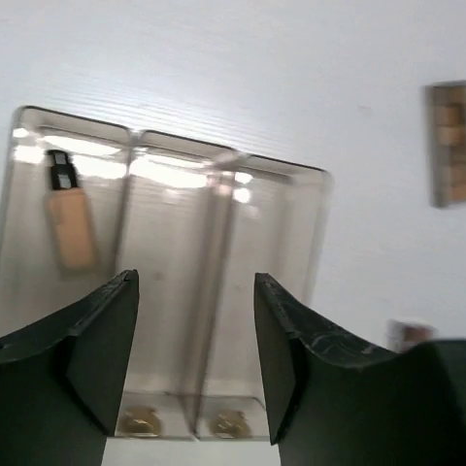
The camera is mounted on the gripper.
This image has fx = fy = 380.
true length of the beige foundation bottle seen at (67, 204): 9.4cm
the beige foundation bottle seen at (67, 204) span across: 2.9cm
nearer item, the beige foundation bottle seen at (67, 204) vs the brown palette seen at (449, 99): The beige foundation bottle
